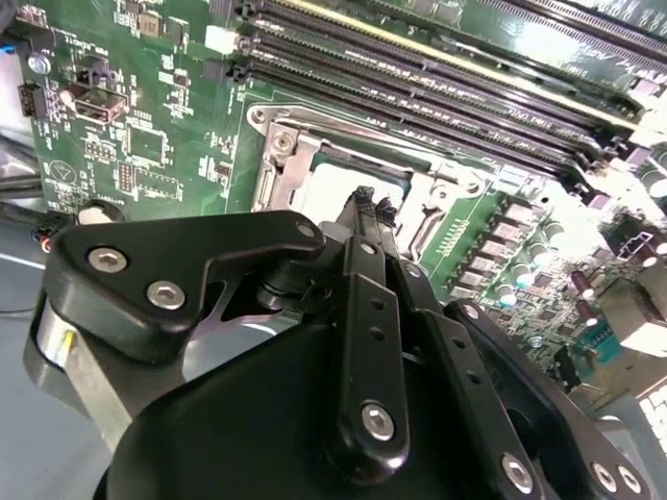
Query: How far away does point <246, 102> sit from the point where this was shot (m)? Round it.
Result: 0.16 m
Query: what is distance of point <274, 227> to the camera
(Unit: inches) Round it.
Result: 4 in
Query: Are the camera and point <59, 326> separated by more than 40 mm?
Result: yes
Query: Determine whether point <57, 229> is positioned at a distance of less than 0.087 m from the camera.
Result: no
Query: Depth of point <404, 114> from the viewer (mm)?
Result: 156 mm
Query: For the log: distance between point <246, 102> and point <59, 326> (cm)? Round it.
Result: 12 cm
